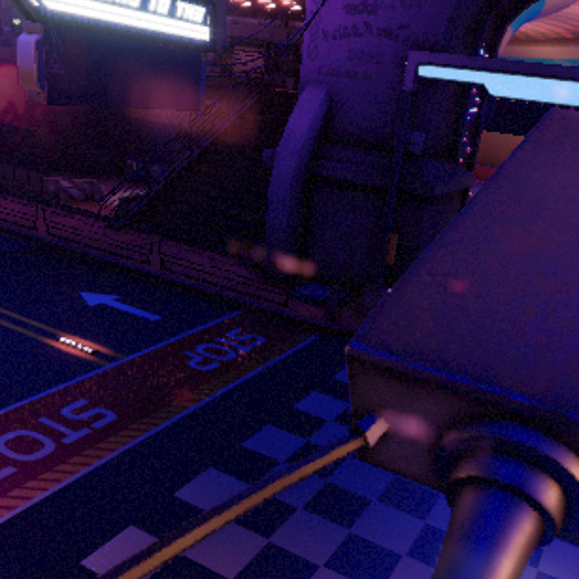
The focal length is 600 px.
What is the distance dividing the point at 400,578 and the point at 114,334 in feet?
32.0

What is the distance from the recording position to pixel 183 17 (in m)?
8.26

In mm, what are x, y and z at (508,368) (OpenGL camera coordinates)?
(225, -83, -594)

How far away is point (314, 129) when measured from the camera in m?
19.2

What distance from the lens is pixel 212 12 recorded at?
8.64 meters

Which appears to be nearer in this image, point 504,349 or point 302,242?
point 504,349

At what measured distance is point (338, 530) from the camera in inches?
357

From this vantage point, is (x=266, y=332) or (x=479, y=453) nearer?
(x=479, y=453)

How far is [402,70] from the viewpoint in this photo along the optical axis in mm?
18205

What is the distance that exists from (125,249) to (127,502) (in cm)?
1367

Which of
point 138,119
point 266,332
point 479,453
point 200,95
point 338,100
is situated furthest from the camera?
point 138,119

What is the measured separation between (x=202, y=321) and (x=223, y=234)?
7.16m

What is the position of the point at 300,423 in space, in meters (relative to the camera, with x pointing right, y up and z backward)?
(0.27, -2.75, -12.04)

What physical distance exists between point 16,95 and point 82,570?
29.9 meters

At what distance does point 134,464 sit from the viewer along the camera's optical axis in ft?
33.9

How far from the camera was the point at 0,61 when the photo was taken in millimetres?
31523

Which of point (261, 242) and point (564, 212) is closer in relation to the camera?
point (564, 212)

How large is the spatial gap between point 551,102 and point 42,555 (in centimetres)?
1395

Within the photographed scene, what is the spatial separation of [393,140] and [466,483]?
1908 cm

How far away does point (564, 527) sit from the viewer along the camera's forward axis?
597mm

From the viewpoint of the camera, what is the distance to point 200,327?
1635 centimetres

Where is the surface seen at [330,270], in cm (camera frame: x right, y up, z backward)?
(149, 55, -2049)

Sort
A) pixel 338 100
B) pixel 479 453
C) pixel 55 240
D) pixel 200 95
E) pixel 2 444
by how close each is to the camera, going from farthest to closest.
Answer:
1. pixel 55 240
2. pixel 338 100
3. pixel 2 444
4. pixel 200 95
5. pixel 479 453
